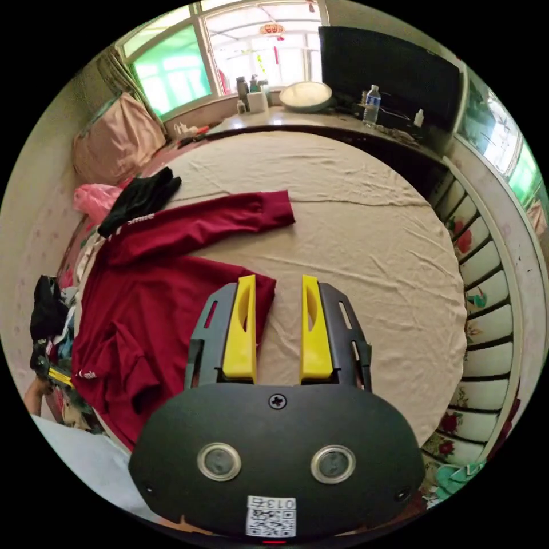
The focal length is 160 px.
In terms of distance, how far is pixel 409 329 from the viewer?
195mm

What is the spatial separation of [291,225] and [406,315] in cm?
26.4

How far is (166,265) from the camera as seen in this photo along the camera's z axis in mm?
278

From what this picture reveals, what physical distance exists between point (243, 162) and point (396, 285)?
517 mm

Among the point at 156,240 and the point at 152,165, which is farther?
the point at 152,165

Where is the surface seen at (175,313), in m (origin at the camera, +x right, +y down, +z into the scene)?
(-0.167, 0.059, 0.235)

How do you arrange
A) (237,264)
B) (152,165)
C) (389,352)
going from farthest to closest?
(152,165)
(237,264)
(389,352)

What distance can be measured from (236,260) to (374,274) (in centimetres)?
24.3

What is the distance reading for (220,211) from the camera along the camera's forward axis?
0.32m

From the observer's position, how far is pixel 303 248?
0.894 feet

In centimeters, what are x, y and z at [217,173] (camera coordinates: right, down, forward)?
(-17.2, -31.8, 40.8)

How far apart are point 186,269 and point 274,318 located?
187mm

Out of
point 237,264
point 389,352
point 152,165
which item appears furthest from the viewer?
point 152,165

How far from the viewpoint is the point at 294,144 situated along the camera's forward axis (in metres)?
0.44

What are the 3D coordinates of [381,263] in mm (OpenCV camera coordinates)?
(191, -26, 245)

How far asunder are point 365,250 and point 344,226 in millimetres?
62

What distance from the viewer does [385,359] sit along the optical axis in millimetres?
185

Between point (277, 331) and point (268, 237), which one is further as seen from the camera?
point (268, 237)

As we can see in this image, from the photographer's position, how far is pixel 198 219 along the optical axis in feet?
1.04

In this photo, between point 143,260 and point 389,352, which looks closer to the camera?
point 389,352

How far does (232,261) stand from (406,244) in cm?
34.8

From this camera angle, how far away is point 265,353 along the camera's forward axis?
0.21m

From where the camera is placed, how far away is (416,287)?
219 mm
